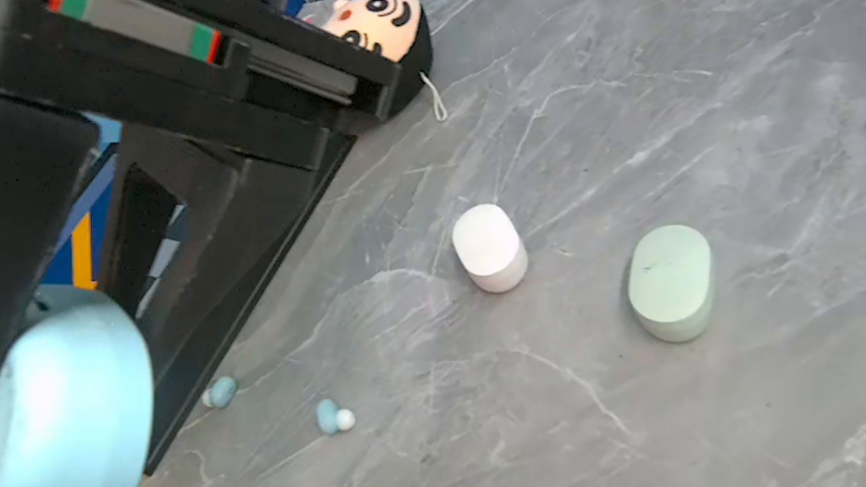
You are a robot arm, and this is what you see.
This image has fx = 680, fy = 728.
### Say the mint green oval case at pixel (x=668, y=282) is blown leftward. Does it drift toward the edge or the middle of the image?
the middle

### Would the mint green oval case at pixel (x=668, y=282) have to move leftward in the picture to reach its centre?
yes

